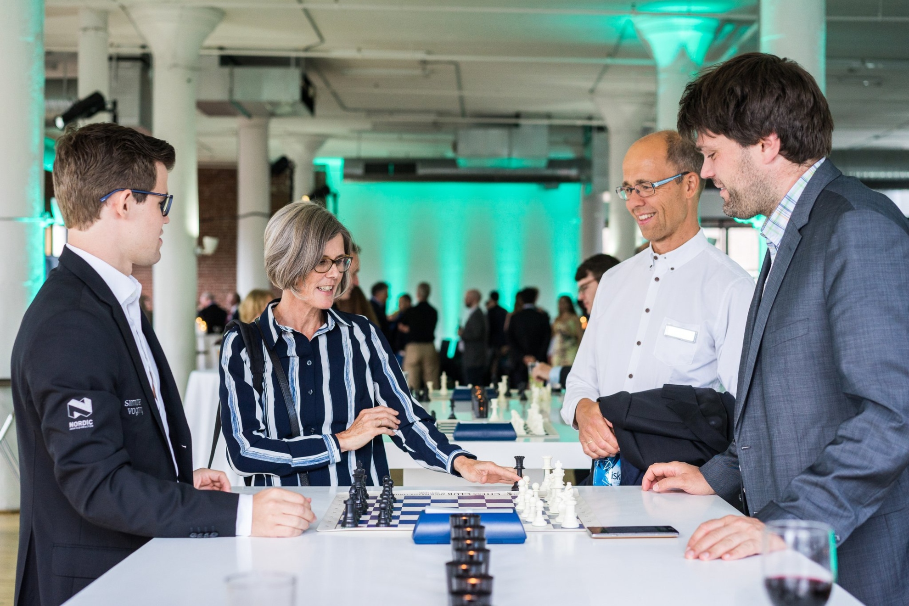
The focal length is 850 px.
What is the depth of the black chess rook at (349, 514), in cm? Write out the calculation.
Opposite edges: (353, 497), (347, 528)
Physical span ≈ 6.1 cm
Span in pixels = √((353 - 347)² + (528 - 497)²) = 32 px
Depth = focal length · physical span / span in pixels = 850 · 6.1 / 32 = 162.0 cm
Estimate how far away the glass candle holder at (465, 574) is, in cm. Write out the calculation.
Opposite edges: (446, 577), (492, 577)
Physical span ≈ 6.0 cm
Span in pixels = 492 - 446 = 46 px
Depth = focal length · physical span / span in pixels = 850 · 6.0 / 46 = 110.9 cm
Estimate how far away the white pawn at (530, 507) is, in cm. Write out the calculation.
Opposite edges: (533, 496), (527, 522)
Physical span ≈ 5.4 cm
Span in pixels = √((533 - 527)² + (522 - 496)²) = 27 px
Depth = focal length · physical span / span in pixels = 850 · 5.4 / 27 = 170.0 cm
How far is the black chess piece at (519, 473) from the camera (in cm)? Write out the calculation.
Opposite edges: (519, 455), (516, 490)
Physical span ≈ 8.9 cm
Span in pixels = √((519 - 516)² + (490 - 455)²) = 35 px
Depth = focal length · physical span / span in pixels = 850 · 8.9 / 35 = 216.1 cm
